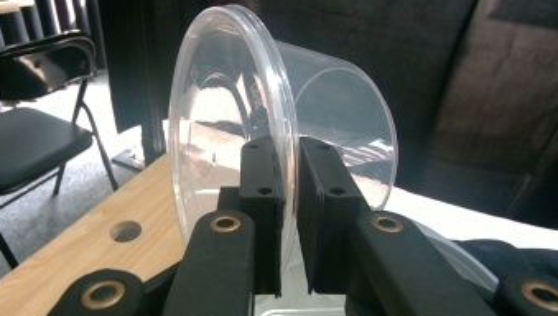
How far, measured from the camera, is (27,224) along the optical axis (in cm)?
127.8

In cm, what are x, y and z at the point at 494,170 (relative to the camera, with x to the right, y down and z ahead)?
(76.2, 4.4, 132.5)

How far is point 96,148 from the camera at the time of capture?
5.711 feet

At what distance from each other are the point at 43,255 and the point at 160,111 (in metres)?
1.196

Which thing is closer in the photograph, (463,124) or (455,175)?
(463,124)

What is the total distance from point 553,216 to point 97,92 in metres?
2.474

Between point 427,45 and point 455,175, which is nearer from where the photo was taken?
point 427,45

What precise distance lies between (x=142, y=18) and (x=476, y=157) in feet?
4.430

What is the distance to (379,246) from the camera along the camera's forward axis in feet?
0.219

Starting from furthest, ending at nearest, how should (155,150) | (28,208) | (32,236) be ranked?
(155,150)
(28,208)
(32,236)

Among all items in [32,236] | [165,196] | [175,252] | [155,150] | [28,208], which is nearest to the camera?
[175,252]

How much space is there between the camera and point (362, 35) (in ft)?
4.230

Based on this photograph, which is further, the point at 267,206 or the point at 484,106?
the point at 484,106

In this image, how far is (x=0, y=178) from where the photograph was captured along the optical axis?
2.860 ft

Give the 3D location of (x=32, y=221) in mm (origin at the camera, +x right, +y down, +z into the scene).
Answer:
(-948, 244, 1291)

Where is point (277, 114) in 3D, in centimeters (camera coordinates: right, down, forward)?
(-0.1, -1.2, 10.1)

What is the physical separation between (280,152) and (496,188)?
1486mm

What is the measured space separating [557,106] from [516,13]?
1.040ft

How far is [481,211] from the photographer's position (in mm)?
1426

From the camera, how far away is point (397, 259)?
63 millimetres

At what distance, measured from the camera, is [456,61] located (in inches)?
47.37

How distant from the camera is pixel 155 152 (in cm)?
168.1

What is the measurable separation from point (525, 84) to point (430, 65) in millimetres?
281
